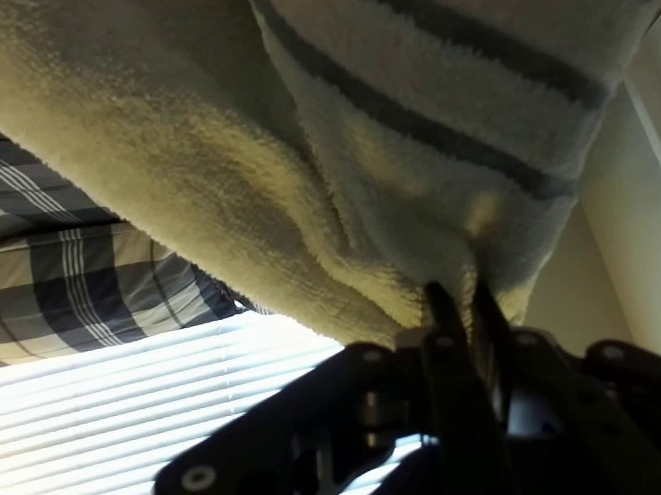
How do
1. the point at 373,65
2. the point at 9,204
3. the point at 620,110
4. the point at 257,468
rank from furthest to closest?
1. the point at 620,110
2. the point at 9,204
3. the point at 373,65
4. the point at 257,468

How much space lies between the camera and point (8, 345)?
3.893ft

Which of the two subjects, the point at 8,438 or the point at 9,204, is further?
the point at 8,438

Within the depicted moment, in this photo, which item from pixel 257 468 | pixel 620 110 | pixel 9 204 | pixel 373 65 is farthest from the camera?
pixel 620 110

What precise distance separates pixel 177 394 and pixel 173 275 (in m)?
0.73

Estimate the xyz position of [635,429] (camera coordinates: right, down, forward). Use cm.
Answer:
(5.2, 3.1, 8.5)

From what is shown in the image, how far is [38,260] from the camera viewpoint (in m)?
1.09

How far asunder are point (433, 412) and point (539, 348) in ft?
0.14

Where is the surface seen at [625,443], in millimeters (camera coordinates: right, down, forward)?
(48, 32, 81)

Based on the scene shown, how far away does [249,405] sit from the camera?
175.6cm

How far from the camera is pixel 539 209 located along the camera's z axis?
0.15m

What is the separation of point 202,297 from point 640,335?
54.74 inches

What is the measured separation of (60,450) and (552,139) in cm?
193.6

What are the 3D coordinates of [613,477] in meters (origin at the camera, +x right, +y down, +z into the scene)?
(0.041, 0.034, 0.074)

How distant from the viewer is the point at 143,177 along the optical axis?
0.17 m

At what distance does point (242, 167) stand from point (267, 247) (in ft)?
0.09

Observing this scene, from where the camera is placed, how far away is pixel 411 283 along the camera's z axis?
6.25 inches

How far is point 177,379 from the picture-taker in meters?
1.77

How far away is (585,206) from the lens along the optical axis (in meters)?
1.85

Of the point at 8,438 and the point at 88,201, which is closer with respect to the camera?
the point at 88,201

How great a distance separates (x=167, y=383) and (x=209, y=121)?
1754 millimetres

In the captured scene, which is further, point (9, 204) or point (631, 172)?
point (631, 172)

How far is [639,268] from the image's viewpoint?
1583mm
